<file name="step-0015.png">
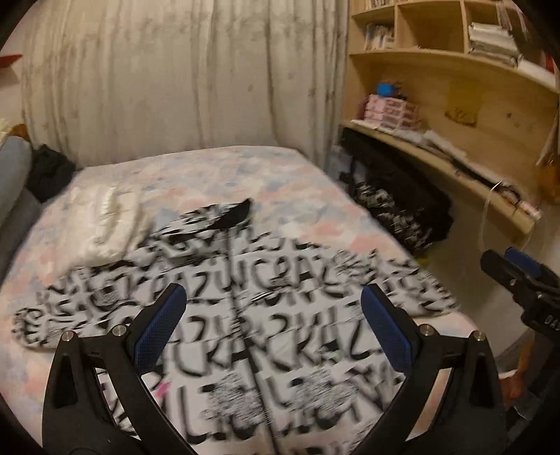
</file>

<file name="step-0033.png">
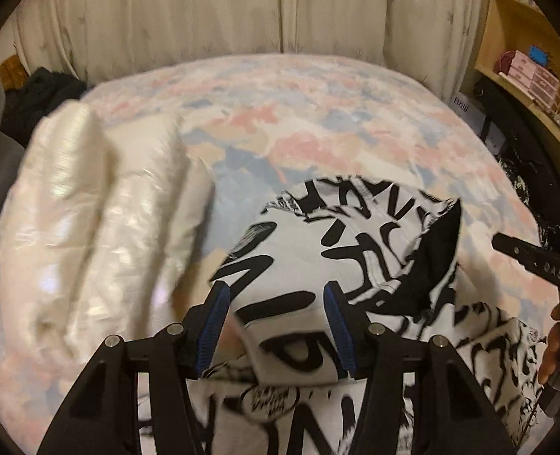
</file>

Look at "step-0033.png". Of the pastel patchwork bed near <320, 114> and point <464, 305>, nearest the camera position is point <464, 305>.
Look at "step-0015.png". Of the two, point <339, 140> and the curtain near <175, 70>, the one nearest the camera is the curtain near <175, 70>.
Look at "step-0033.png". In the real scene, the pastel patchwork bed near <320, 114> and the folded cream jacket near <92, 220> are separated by 48.2 cm, point to point.
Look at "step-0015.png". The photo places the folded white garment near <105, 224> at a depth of 44.5 cm.
